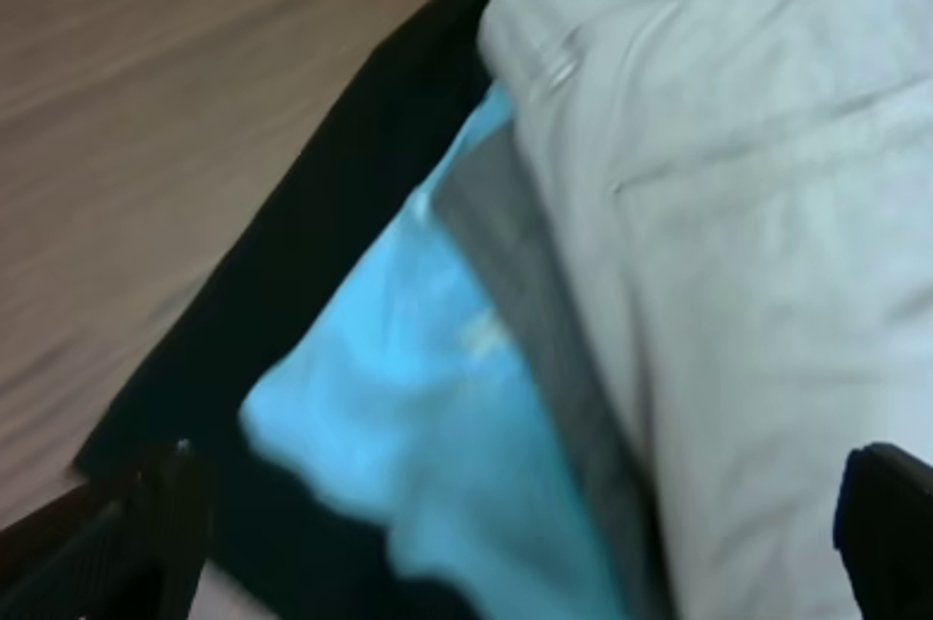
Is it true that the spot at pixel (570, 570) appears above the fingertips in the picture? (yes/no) No.
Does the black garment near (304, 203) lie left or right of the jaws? left
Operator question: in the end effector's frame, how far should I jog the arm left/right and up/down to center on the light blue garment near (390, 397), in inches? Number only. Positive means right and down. [-1.8, 3.8]
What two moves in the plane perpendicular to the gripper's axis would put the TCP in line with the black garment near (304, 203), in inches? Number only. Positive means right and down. [-3.3, 2.0]
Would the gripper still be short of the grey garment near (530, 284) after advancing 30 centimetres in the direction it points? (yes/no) No.
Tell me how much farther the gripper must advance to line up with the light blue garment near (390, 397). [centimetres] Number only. 13.7
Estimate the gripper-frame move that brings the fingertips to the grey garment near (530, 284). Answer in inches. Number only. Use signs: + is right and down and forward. [0.1, 2.4, 5.9]
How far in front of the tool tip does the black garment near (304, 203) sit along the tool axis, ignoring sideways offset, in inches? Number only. 7.5
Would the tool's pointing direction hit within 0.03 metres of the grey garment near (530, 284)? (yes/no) No.
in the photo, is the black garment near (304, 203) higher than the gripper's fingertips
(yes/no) Yes.
